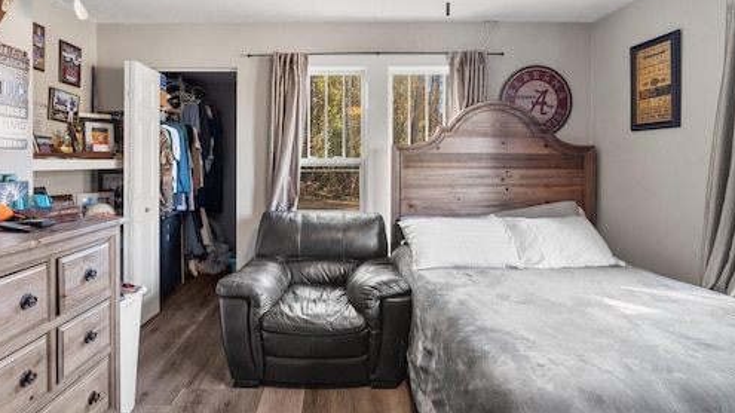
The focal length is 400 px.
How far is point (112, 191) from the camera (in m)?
3.39
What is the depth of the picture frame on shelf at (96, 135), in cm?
321.5
